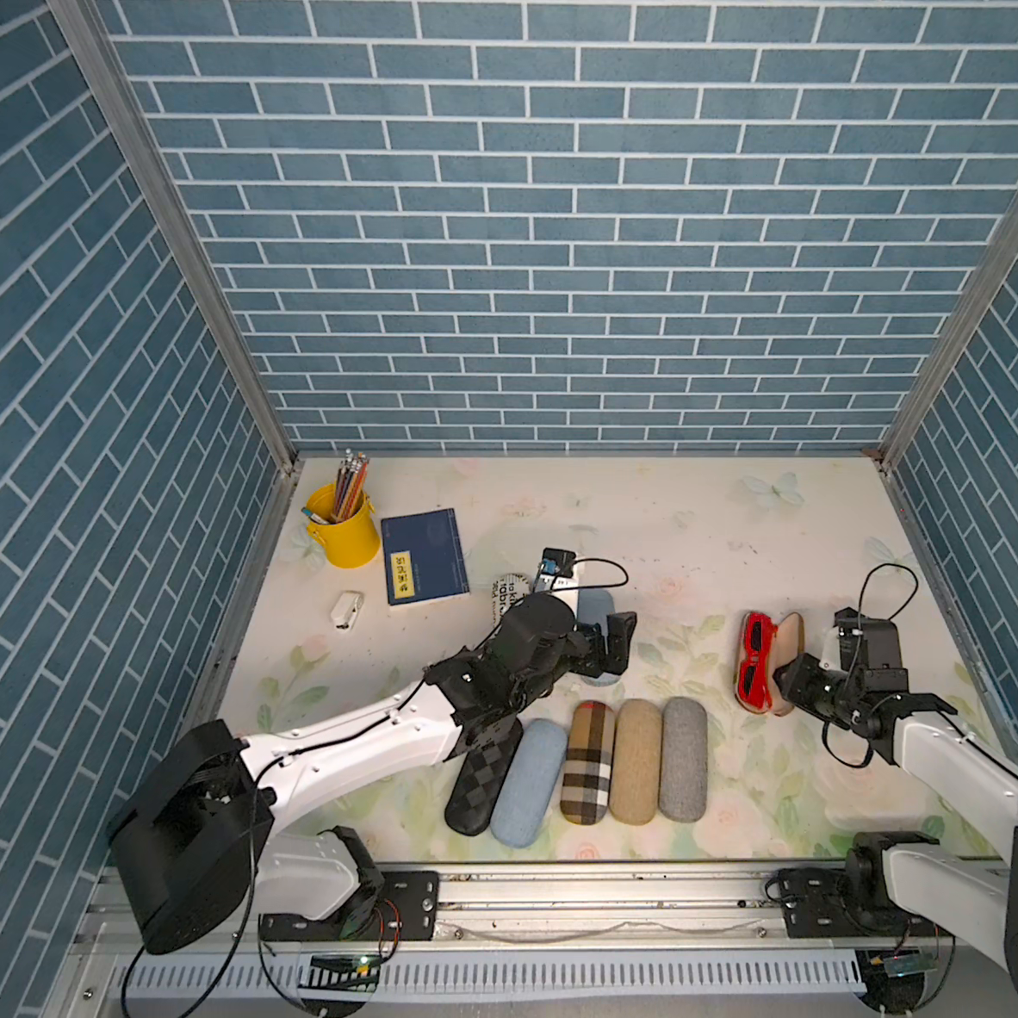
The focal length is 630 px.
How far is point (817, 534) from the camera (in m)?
1.120
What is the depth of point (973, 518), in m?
1.030
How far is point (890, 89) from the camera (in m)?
0.792
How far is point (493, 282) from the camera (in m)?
0.985
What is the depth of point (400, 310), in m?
1.027
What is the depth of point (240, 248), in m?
0.942
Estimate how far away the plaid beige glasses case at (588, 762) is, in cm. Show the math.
Edges: (586, 824), (591, 701)
Actual size ≈ 15.4 cm
Size in the image = sqrt((591 - 586)^2 + (824 - 701)^2) = 123 px
Distance = focal length * actual size / size in the image = 630 * 15.4 / 123 = 78.9 cm
